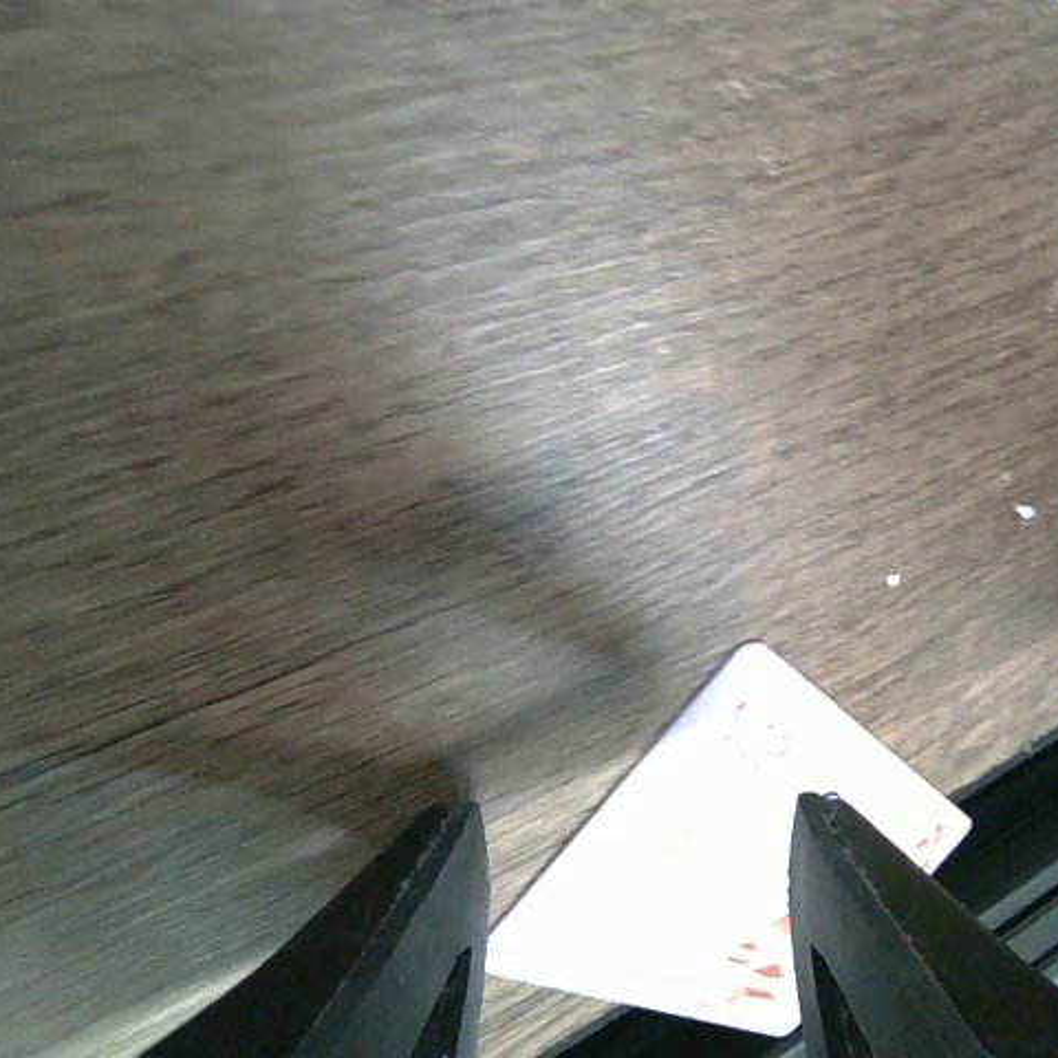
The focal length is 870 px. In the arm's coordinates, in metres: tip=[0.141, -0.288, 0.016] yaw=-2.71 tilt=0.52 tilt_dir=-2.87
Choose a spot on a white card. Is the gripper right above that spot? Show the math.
White card: at (657, 913)
Going straight down, the gripper lands at: (593, 786)
Offset right in the picture ≈ 0.009 m
Offset up in the picture ≈ -0.031 m
Picture right, in the arm's axes = (cos(yaw), sin(yaw)) = (cos(-2.71), sin(-2.71)) = (-0.908, -0.418)
Picture up, in the arm's axes = (-sin(yaw), cos(yaw)) = (0.418, -0.908)
Move = offset right × picture right + offset up × picture up = 0.009 × (-0.908, -0.418) + (-0.031) × (0.418, -0.908) = (-0.021, 0.024) m
Goal = tip + move = (0.141, -0.288) + (-0.021, 0.024) = (0.120, -0.264) m
Distance to move = √((-0.021)² + 0.024²) = 0.032 m
Lined up (within 0.02 m)? 0.032 ≥ 0.02, so no
